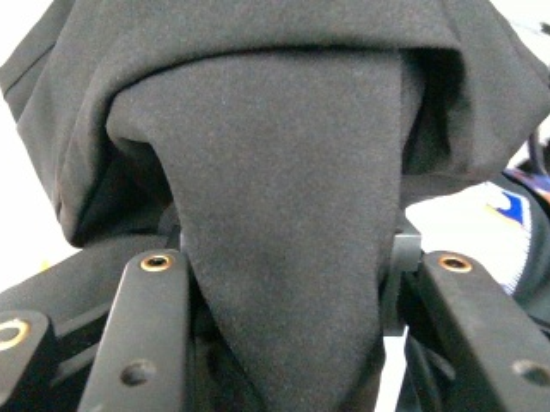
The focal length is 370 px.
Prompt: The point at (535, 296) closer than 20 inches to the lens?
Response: Yes.

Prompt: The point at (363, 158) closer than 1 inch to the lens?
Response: No.

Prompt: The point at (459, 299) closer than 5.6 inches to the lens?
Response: Yes.

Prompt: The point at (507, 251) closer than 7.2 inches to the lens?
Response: No.

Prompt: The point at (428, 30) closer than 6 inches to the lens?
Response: Yes.

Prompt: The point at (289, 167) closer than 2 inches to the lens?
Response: No.

